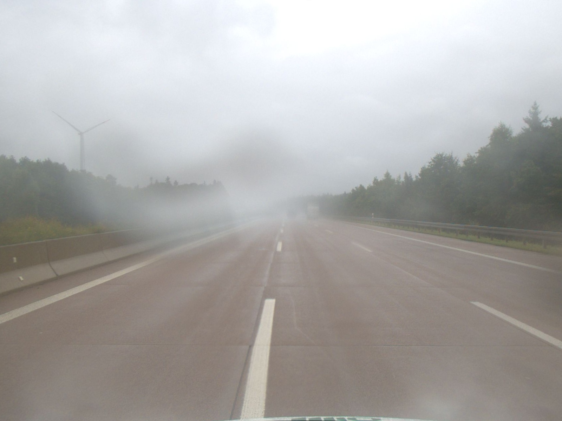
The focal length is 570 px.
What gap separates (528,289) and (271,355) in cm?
713

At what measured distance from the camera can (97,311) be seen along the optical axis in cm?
865

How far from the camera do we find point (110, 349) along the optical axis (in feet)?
20.6

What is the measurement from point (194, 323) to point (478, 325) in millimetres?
3840

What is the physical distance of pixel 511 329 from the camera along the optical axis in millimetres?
7178

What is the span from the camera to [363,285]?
38.1ft

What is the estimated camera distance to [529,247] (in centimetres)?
2295

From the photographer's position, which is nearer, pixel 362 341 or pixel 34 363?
pixel 34 363

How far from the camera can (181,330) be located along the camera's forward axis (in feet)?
23.9

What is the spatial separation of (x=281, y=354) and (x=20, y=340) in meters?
3.08

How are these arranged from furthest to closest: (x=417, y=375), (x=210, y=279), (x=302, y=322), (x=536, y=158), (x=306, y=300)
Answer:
1. (x=536, y=158)
2. (x=210, y=279)
3. (x=306, y=300)
4. (x=302, y=322)
5. (x=417, y=375)

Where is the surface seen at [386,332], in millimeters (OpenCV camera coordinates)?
(1346, 1486, 7206)

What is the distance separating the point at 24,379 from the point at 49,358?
73 centimetres

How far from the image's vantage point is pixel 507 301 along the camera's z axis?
945 cm

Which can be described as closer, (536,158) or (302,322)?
(302,322)

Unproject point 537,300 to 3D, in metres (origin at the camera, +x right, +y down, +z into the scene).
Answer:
(4.50, 1.51, 9.78)

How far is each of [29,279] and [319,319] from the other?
610cm

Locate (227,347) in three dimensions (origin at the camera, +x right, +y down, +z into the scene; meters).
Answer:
(-0.59, 1.45, 6.34)

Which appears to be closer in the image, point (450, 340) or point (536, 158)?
point (450, 340)

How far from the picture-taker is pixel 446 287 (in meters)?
11.3

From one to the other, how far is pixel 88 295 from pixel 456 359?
6.62 m

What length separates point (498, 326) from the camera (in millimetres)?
7428

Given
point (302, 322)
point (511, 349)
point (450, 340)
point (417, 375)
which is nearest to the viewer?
point (417, 375)
